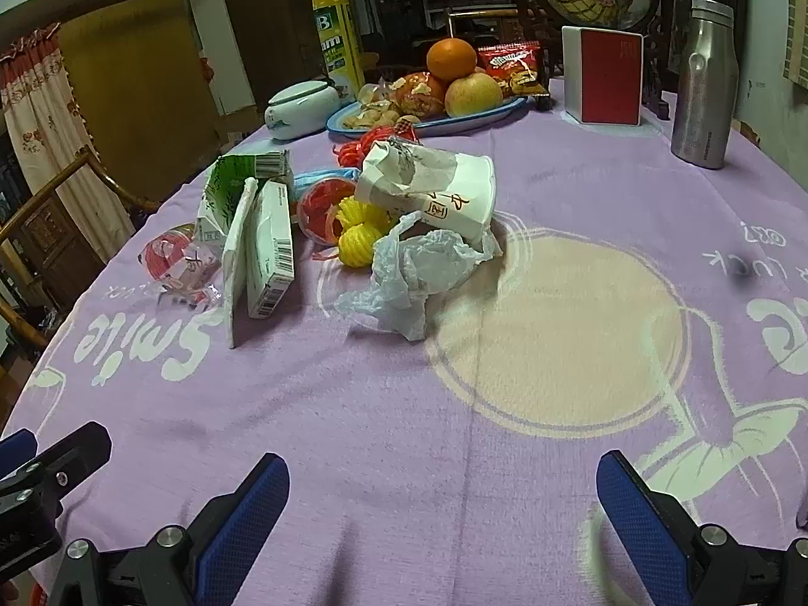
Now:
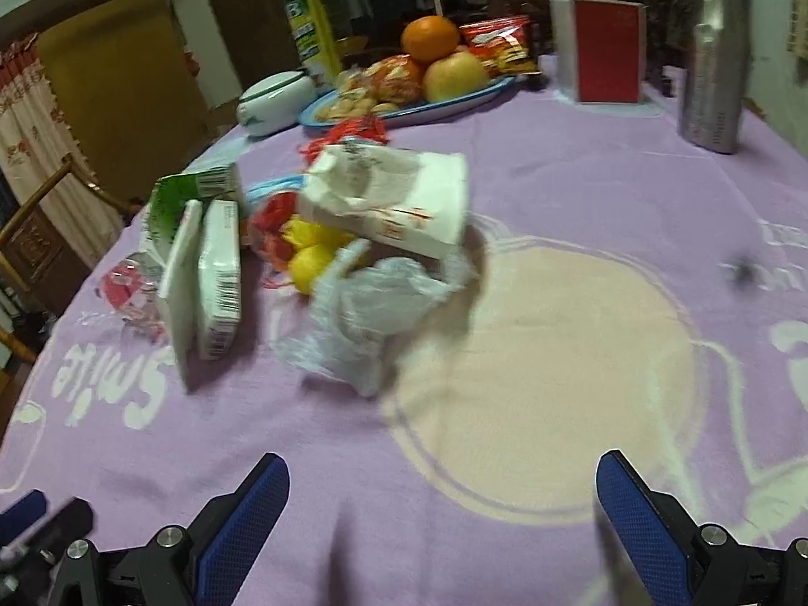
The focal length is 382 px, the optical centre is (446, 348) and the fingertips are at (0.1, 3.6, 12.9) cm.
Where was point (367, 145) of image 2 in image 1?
[410, 144]
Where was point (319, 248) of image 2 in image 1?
[367, 225]
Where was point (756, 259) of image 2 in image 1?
[736, 253]
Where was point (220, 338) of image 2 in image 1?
[273, 296]
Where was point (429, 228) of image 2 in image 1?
[467, 211]
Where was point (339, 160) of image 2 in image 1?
[390, 153]
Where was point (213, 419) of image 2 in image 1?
[261, 366]
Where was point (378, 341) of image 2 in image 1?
[426, 294]
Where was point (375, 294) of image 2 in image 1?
[425, 255]
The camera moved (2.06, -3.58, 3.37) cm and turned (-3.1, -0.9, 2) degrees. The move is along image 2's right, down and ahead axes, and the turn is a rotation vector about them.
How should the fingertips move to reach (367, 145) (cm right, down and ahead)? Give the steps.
Same point in image 1: (410, 144)
Lens distortion: too large to triangulate
Depth ≈ 19.8 cm
Right of the camera ≈ -4.6 cm
Down from the camera ≈ -11.9 cm
From the fingertips = (right, down, depth) − fingertips = (-4.6, -11.9, 19.8) − (0.1, 3.6, 12.9) = (-4.7, -15.5, 6.9) cm
If I closed now, would that point be between the fingertips? no
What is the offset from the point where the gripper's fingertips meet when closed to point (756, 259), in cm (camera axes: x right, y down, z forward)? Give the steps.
Same point in image 1: (736, 253)
Lens distortion: too large to triangulate
Depth ≈ 18.4 cm
Right of the camera ≈ 20.4 cm
Down from the camera ≈ -5.8 cm
From the fingertips = (right, down, depth) − fingertips = (20.4, -5.8, 18.4) − (0.1, 3.6, 12.9) = (20.3, -9.4, 5.5) cm
If I closed now, would that point be between the fingertips? no
